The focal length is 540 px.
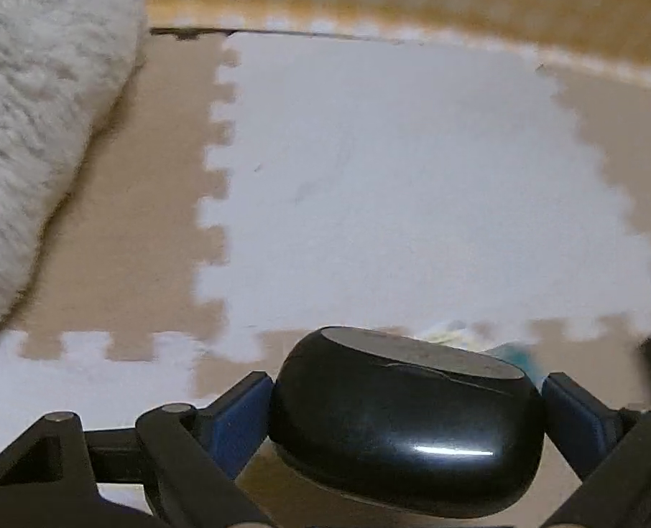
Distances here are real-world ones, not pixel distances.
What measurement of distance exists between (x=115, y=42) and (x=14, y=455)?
0.264 meters

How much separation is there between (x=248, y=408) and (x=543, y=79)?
1.450 ft

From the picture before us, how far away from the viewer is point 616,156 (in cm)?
38.9

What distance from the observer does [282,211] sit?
307 mm

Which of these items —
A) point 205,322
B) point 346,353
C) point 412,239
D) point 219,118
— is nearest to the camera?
point 346,353

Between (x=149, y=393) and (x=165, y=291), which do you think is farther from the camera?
(x=165, y=291)

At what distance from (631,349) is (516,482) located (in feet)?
0.679

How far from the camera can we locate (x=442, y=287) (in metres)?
0.287

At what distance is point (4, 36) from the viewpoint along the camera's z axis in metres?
0.194

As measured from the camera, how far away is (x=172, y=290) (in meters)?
0.264

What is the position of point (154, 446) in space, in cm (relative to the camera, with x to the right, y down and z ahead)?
(-3.1, 3.2, 8.9)

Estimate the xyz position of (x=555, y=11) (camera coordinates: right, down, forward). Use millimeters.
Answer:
(205, -235, 420)

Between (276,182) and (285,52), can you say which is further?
(285,52)

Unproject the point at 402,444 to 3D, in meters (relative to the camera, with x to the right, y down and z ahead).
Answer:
(0.017, 0.041, 0.117)

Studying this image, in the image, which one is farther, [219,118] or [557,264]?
[219,118]

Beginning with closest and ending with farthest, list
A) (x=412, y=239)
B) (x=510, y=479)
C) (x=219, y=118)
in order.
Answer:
(x=510, y=479) < (x=412, y=239) < (x=219, y=118)

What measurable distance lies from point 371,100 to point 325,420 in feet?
1.010

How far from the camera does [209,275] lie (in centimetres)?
27.4

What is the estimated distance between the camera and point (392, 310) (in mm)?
274

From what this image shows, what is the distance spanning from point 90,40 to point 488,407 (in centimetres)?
26.5

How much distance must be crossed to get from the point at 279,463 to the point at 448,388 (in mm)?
120

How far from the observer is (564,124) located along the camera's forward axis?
0.405 m

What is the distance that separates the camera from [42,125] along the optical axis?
226 millimetres
